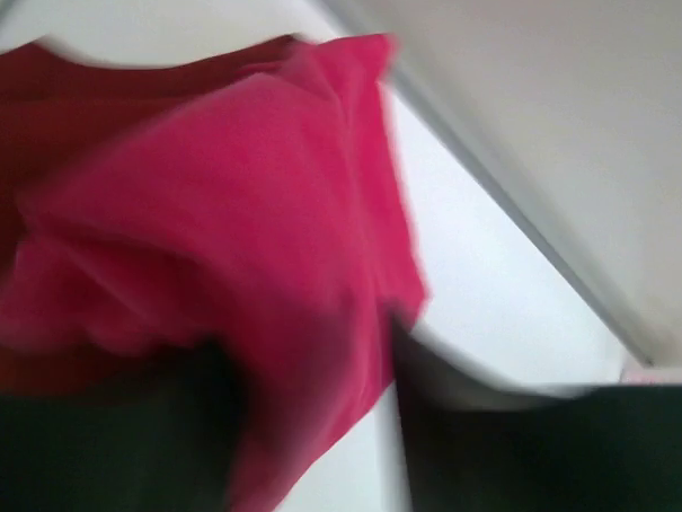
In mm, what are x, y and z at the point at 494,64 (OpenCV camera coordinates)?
(116, -144, 333)

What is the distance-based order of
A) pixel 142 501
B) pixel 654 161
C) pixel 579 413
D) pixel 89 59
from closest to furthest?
1. pixel 579 413
2. pixel 142 501
3. pixel 89 59
4. pixel 654 161

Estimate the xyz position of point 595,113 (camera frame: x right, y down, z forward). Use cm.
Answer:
(19.7, -11.0, 34.1)

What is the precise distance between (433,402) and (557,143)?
0.382 m

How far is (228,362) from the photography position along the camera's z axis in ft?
0.354

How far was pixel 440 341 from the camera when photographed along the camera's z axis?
1.372 feet

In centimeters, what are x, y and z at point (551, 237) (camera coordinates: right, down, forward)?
(26.1, -2.3, 54.8)

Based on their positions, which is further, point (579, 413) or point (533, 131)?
point (533, 131)

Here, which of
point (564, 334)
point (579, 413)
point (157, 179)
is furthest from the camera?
point (564, 334)

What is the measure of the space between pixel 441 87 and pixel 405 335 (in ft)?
1.047

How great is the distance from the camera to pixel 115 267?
12.6 centimetres

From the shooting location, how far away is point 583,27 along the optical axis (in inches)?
10.97

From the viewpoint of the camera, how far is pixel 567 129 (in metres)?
0.367

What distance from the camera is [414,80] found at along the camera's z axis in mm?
376

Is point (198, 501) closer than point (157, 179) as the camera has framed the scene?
Yes

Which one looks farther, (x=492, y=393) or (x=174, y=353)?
(x=174, y=353)

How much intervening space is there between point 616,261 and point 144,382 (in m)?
0.607

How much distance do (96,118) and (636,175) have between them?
0.418m

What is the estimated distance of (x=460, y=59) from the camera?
34.0 centimetres

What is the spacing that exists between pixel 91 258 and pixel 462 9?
0.286 m

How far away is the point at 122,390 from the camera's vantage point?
0.074 metres

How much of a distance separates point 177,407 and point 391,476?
0.353 m

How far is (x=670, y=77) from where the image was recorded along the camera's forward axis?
0.289 m
